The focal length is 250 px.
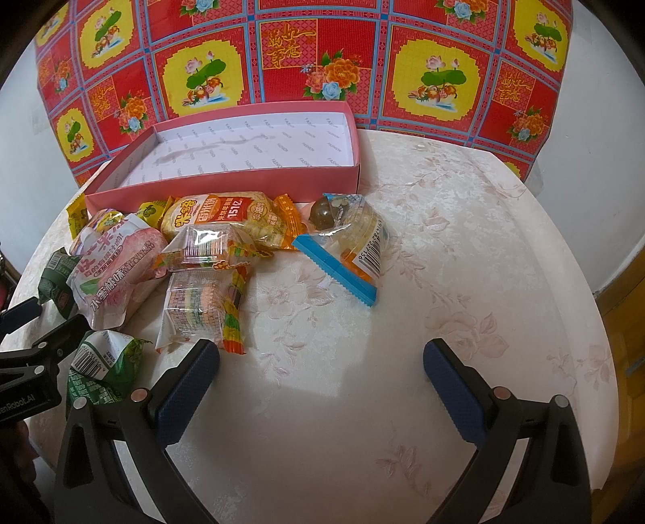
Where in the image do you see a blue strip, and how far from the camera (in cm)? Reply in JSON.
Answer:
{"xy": [339, 273], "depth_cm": 12.4}

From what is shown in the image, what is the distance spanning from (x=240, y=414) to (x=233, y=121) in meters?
0.326

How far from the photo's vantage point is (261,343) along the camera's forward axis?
0.380ft

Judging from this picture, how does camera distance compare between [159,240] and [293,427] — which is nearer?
[293,427]

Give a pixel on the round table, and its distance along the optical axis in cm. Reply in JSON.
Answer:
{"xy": [463, 282], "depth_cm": 13.7}

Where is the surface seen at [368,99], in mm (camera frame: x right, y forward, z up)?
(56, 252, 212)

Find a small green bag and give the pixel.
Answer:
(102, 367)

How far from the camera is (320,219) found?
0.517ft

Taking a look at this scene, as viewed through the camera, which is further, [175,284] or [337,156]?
[337,156]

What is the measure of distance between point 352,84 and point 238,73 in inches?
5.56

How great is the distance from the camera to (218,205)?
14.6 cm

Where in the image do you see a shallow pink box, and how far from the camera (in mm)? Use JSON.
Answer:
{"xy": [226, 184], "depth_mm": 159}

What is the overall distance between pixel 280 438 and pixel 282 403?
0.056 feet

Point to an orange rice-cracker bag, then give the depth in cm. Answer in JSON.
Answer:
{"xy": [226, 215], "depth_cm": 14.0}

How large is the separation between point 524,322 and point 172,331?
0.207 metres

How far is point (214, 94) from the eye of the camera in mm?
239

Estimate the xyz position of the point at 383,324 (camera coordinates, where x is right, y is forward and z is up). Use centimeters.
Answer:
(3.1, 12.3, -2.8)

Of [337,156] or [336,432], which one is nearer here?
[336,432]

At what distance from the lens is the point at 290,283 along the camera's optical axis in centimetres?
13.7

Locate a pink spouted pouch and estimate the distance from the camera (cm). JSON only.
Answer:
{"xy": [115, 262], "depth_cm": 10.5}

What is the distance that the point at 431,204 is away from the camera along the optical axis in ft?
0.600

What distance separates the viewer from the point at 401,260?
0.148 meters

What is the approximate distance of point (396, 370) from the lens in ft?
0.355
